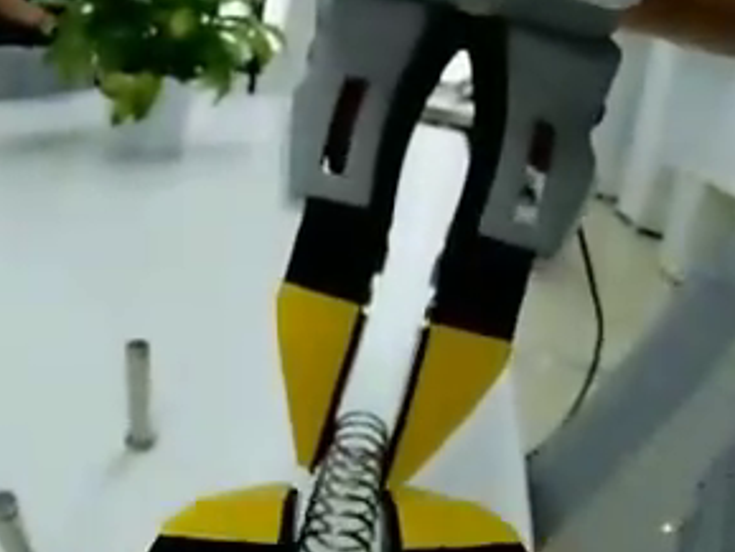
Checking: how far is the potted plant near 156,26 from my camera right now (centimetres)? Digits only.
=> 67.0
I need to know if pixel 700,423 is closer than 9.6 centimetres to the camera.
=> no
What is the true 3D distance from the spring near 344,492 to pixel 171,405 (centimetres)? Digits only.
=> 18.8
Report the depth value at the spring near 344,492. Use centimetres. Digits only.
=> 11.8
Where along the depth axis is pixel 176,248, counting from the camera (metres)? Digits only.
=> 0.477
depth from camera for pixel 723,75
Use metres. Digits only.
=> 3.597
